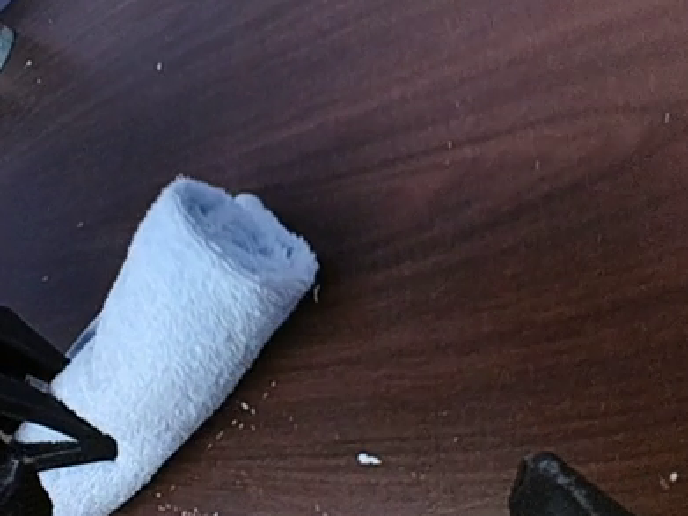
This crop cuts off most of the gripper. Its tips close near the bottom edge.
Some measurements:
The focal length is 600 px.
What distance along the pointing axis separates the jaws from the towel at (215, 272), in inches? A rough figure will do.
4 inches
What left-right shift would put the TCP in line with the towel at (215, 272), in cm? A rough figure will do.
left by 2 centimetres
